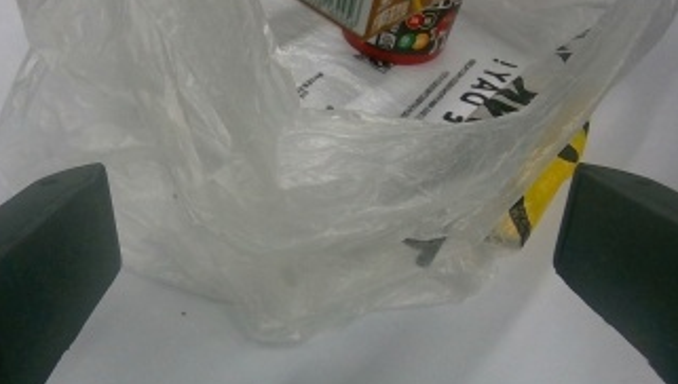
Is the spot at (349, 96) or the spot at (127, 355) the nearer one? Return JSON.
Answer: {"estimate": "spot at (127, 355)"}
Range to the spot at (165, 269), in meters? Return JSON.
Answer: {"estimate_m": 0.160}
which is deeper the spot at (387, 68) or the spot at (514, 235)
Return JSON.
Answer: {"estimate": "spot at (387, 68)"}
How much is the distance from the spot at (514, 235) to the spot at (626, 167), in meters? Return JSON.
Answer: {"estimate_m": 0.101}
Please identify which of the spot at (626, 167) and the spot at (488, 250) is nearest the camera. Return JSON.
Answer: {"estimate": "spot at (488, 250)"}
